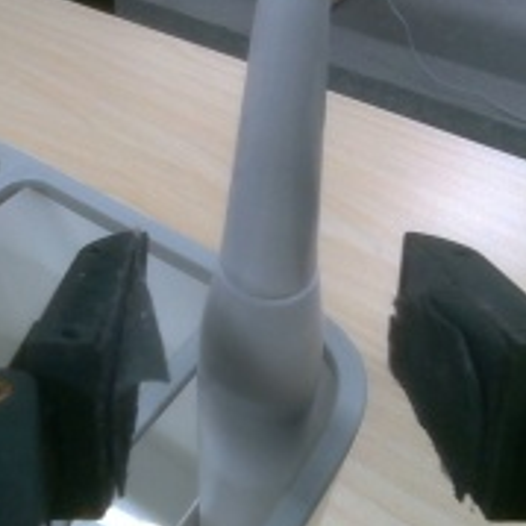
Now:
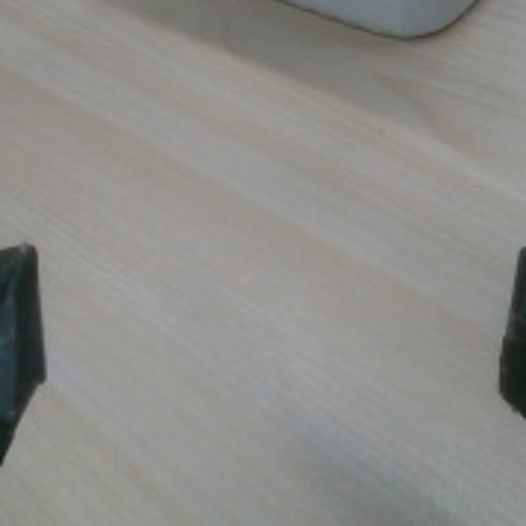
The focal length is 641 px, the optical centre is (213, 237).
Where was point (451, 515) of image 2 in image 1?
out of view
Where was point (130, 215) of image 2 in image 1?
out of view
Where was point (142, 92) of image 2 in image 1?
out of view
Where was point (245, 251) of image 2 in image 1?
out of view
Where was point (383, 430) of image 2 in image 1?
out of view
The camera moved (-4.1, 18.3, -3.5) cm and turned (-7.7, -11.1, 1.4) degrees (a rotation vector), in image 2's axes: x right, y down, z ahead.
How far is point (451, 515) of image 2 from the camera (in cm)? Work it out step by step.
In image 1: out of view, so can't triangulate
Estimated depth ≈ 13.8 cm
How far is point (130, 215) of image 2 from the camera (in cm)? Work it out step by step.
In image 1: out of view, so can't triangulate
Estimated depth ≈ 20.4 cm
